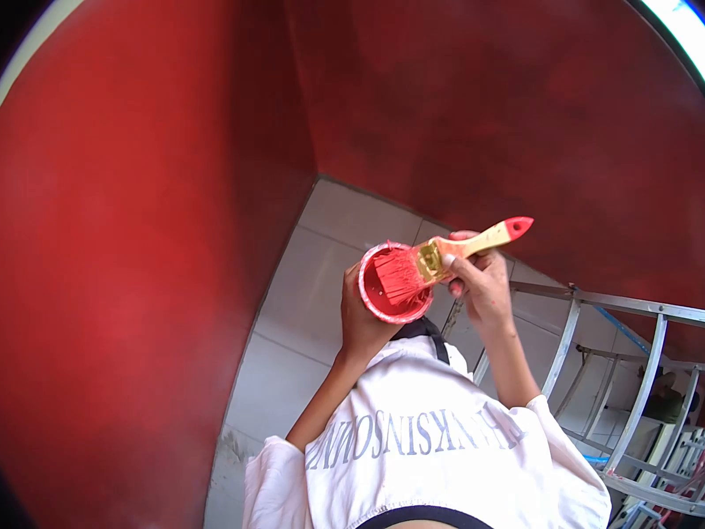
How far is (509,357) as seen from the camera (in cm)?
28.2

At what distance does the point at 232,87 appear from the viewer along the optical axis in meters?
0.511

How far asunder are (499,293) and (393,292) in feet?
0.398

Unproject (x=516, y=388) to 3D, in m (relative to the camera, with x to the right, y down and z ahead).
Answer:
(0.217, 0.164, 0.286)

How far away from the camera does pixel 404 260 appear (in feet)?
0.994

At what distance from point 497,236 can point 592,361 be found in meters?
1.605

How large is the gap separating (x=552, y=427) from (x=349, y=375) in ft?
0.913

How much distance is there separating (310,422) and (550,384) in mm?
634

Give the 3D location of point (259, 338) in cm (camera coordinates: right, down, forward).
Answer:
(-47.5, 37.1, 128.5)

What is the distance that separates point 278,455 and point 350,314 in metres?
0.219

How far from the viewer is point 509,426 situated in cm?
20.7

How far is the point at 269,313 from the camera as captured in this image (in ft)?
4.256

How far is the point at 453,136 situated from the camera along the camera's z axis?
2.427 feet

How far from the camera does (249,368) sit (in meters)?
1.253

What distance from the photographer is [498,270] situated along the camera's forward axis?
0.277 m

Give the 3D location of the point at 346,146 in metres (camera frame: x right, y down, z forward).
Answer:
(-0.026, -0.468, 1.008)

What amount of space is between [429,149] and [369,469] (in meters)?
0.903

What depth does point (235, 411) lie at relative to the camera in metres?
1.214
